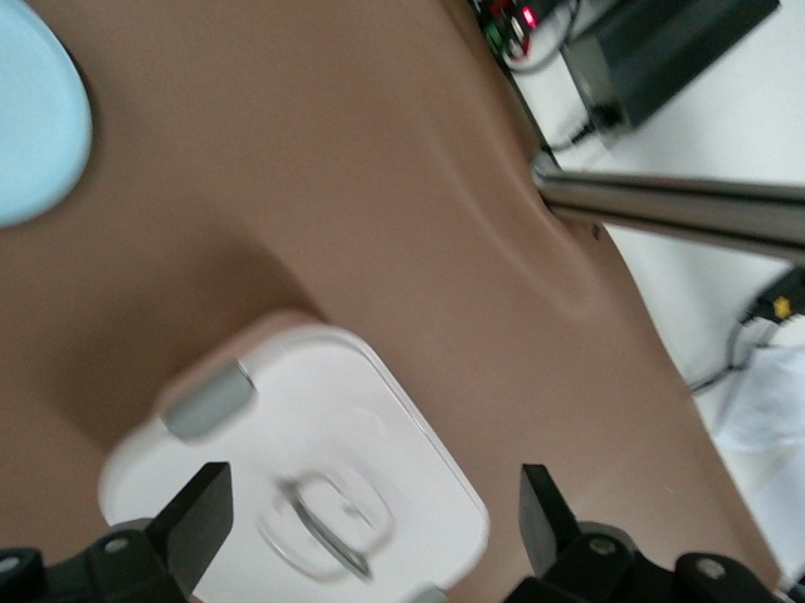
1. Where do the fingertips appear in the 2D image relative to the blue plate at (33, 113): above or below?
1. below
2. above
1. below
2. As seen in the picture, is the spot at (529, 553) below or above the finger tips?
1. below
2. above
1. below
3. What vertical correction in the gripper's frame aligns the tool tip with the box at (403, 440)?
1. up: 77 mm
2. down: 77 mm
2. down: 77 mm
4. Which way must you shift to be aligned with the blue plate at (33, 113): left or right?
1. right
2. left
2. left
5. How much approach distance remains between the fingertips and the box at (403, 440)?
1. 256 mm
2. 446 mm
1. 256 mm
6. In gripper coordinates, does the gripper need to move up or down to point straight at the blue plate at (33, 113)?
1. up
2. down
1. up
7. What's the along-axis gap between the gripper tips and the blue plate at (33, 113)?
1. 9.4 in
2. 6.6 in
1. 9.4 in
